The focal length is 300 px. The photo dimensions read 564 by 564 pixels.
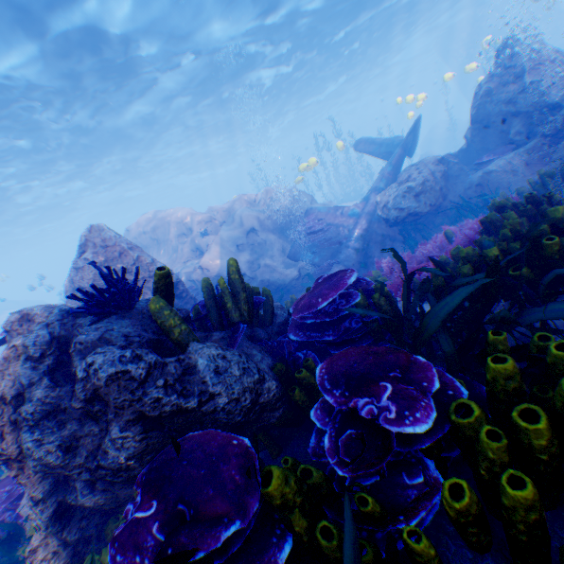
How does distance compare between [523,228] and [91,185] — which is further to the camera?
[91,185]

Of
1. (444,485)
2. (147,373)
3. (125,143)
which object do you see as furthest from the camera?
(125,143)

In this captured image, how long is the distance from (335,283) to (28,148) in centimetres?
2511

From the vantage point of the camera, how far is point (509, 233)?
125 inches

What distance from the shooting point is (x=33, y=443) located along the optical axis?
2330mm

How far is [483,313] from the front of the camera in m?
2.55

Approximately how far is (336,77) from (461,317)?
39.2m

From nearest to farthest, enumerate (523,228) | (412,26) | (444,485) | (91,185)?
(444,485) → (523,228) → (412,26) → (91,185)

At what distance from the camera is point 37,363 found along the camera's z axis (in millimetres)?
2727

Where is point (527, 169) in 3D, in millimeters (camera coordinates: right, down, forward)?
(7034, -3209, 8672)

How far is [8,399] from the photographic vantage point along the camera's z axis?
2.66 m

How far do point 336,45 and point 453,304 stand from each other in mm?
30709

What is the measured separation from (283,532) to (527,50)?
1307 centimetres

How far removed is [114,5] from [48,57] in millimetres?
3801

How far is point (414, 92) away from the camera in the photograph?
72.8 m

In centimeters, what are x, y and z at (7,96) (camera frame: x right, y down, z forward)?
(-1288, -871, 1419)

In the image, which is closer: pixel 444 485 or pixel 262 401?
pixel 444 485

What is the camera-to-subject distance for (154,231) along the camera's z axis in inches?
643

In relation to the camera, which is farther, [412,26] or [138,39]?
[412,26]

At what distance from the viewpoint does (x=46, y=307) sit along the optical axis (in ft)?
13.9

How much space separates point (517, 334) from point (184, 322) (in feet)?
9.39

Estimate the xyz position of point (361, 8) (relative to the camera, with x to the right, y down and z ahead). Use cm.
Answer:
(544, -1884, 2083)

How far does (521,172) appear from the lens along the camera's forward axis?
28.6 feet
